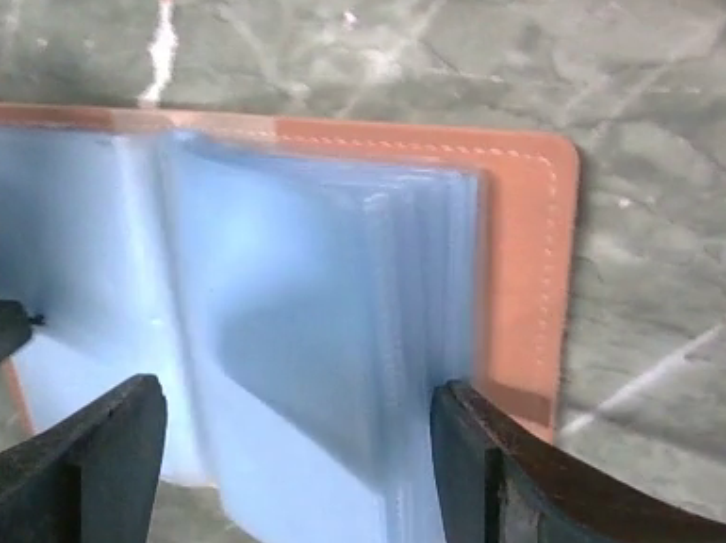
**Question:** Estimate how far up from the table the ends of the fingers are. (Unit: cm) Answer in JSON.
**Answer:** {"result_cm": 2.4}

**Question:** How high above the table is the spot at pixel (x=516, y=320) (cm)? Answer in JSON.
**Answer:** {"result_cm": 0.0}

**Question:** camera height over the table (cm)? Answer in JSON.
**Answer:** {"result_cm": 13.6}

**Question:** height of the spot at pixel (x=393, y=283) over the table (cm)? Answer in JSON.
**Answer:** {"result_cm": 1.9}

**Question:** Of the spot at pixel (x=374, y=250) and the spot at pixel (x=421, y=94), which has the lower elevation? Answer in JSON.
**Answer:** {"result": "spot at pixel (x=421, y=94)"}

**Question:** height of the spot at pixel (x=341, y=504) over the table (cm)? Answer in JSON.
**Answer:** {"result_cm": 1.8}

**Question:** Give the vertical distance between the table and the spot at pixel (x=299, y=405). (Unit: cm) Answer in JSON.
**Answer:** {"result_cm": 1.8}

